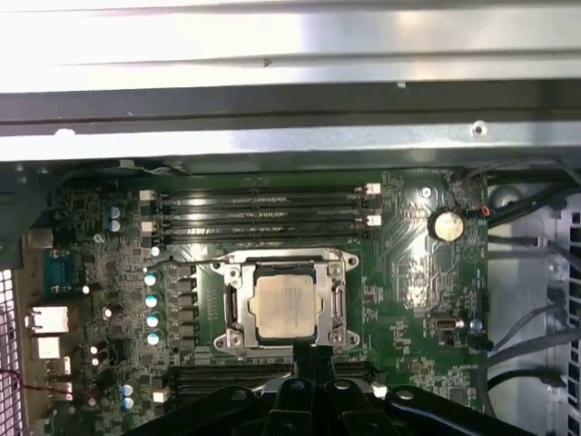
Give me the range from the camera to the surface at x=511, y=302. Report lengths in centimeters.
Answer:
26.7cm.
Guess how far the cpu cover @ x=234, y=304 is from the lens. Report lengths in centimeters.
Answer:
24.8cm.
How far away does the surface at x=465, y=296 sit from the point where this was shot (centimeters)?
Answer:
25.3cm.
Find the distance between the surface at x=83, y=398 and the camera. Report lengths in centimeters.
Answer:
24.9cm.
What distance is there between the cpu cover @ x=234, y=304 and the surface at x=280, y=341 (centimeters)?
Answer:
4.1cm.
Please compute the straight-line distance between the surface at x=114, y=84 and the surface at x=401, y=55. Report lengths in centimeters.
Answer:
21.9cm.
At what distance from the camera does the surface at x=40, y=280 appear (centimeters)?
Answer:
23.6cm.
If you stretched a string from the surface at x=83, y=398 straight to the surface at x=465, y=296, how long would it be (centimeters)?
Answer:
27.7cm.
